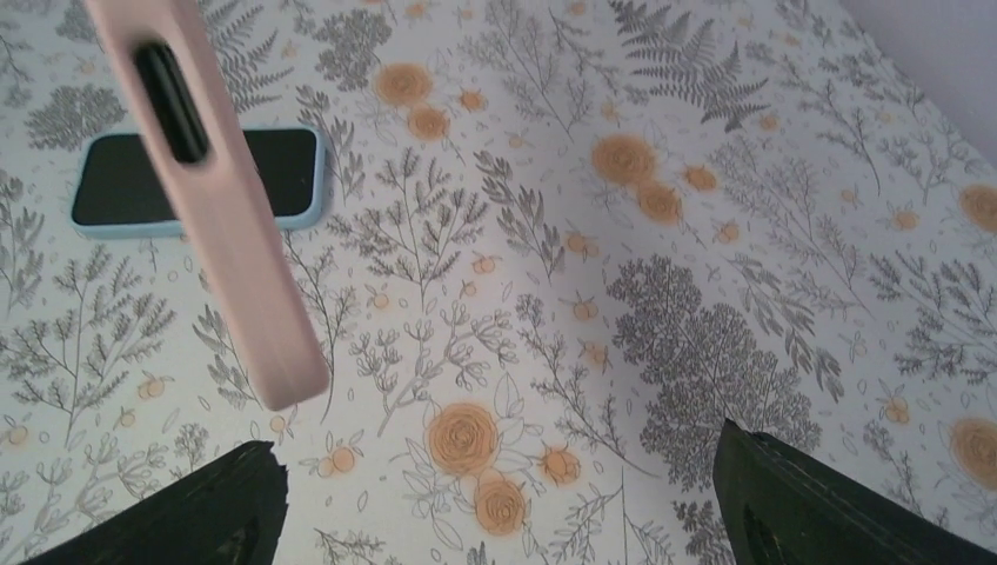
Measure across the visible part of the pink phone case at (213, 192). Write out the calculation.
True size ≈ 1.3 cm
Edge pixels: (174, 208), (257, 175)
Apparent size = √((257 - 174)² + (208 - 175)²) = 89 px
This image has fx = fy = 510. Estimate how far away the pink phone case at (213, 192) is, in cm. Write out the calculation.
Depth = focal length · true size / apparent size = 510 · 1.3 / 89 = 7.4 cm
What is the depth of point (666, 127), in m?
0.374
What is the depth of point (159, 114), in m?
0.073
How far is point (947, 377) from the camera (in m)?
0.310
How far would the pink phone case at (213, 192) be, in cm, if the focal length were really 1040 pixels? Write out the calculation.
Depth = focal length · true size / apparent size = 1040 · 1.3 / 89 = 15.2 cm
